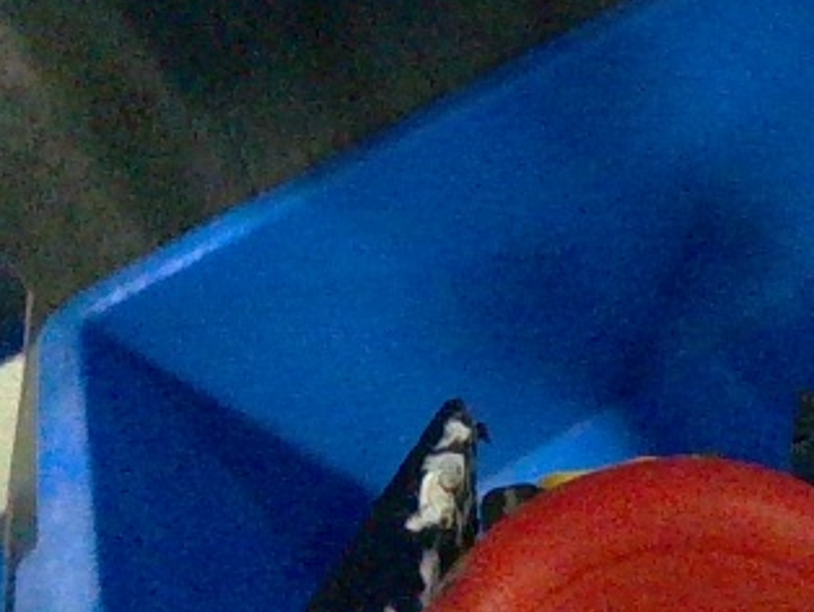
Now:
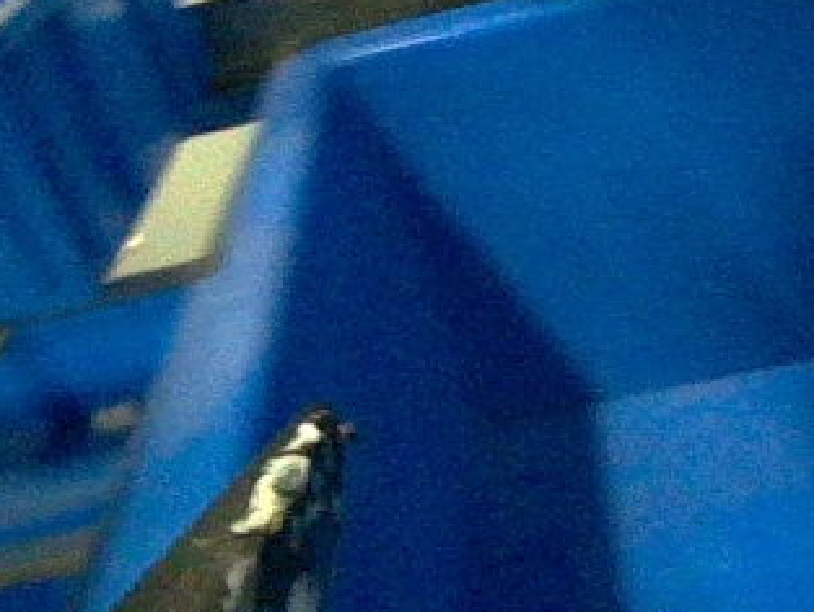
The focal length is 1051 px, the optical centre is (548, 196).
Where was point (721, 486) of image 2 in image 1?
hidden
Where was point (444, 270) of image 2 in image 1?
[242, 463]
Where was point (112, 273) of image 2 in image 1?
out of view
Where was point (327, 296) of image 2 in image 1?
[140, 531]
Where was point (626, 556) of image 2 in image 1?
out of view
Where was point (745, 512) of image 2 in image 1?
hidden
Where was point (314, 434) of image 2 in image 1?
on the gripper
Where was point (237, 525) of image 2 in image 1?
on the gripper
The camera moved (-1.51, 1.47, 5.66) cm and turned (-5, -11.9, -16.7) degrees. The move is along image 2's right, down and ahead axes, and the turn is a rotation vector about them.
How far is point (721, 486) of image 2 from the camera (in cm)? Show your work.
In image 1: hidden, so can't triangulate
Depth by eye ≈ 36.9 cm
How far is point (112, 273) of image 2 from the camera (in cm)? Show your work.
In image 1: out of view, so can't triangulate
Depth by eye ≈ 61.1 cm
